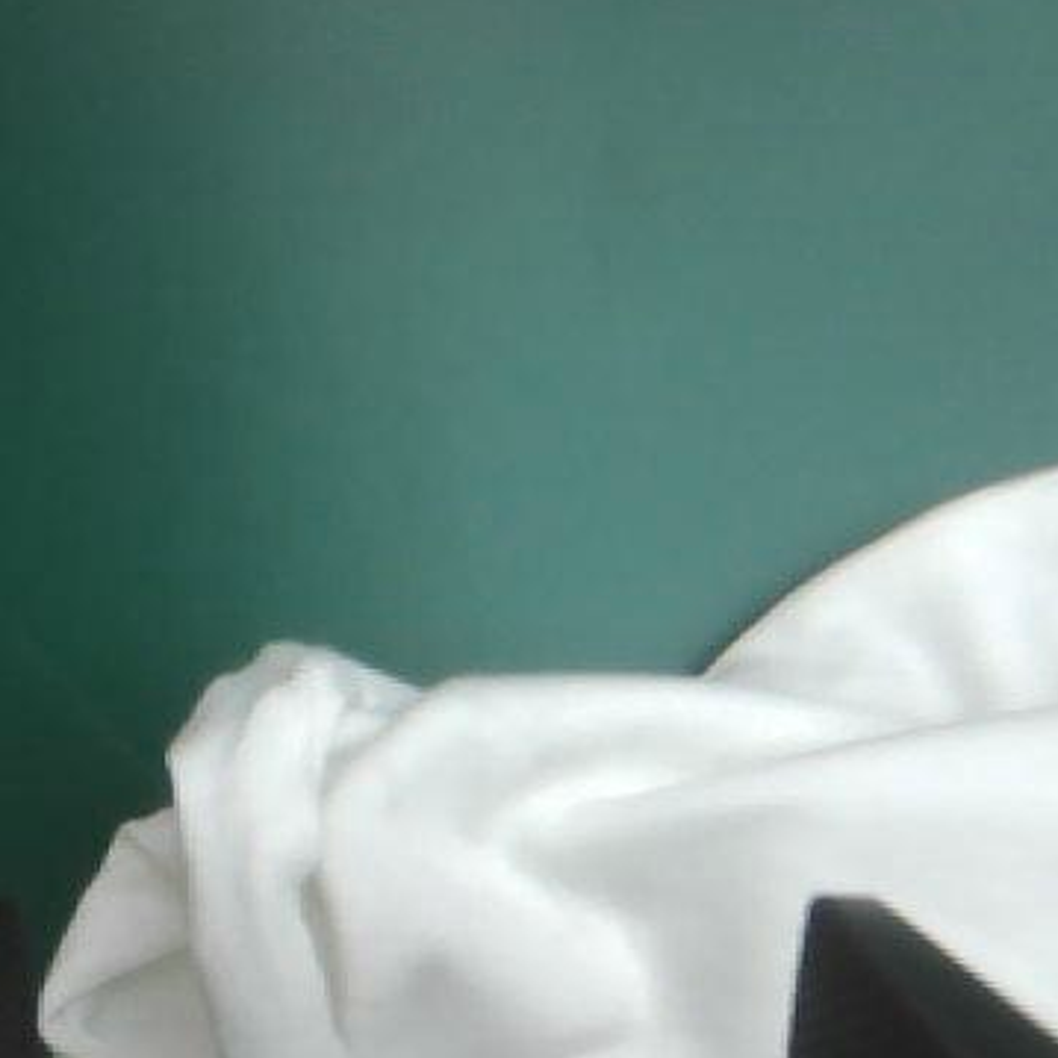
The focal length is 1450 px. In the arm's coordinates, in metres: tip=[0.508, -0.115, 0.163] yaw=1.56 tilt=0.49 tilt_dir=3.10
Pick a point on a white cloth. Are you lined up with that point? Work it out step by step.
White cloth: at (417, 1012)
Spot straight below the gripper: (416, 923)
Gap right in the image ≈ 0.000 m
Gap up in the image ≈ -0.012 m
Image right, in the arm's axes = (cos(yaw), sin(yaw)) = (cos(1.56), sin(1.56)) = (0.011, 1.000)
Image up, in the arm's axes = (-sin(yaw), cos(yaw)) = (-1.000, 0.011)
Move = gap right * image right + gap up * image up = 0.000 * (0.011, 1.000) + (-0.012) * (-1.000, 0.011) = (0.012, 0.000) m
New position = tip + move = (0.508, -0.115) + (0.012, 0.000) = (0.520, -0.115) m
Distance to move = sqrt(0.012^2 + 0.000^2) = 0.012 m
Lined up (within 0.02 m)? 0.012 < 0.02, so yes
